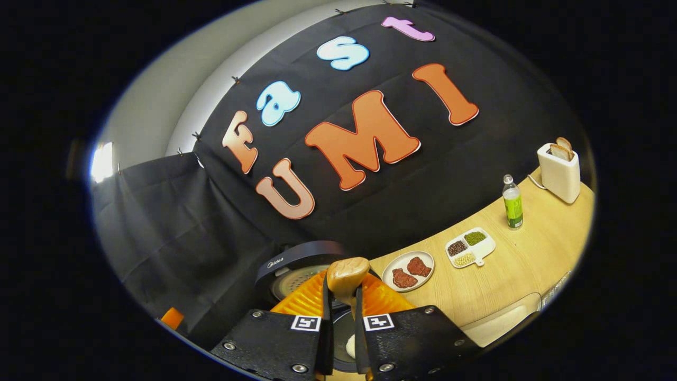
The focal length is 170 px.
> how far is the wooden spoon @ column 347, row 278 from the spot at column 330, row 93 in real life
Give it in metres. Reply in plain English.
Straight-line distance, the spot at column 330, row 93 to the wooden spoon @ column 347, row 278: 0.688 m.
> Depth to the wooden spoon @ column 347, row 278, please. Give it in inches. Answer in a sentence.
Along the camera's viewing axis, the wooden spoon @ column 347, row 278 is 4.1 in out.
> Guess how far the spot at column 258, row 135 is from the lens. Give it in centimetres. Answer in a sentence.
The z-distance from the camera to the spot at column 258, row 135 is 72.3 cm.
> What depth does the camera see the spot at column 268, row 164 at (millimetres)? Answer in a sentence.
The camera sees the spot at column 268, row 164 at a depth of 774 mm.
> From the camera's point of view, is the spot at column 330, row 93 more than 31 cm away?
Yes
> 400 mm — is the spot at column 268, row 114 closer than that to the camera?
No
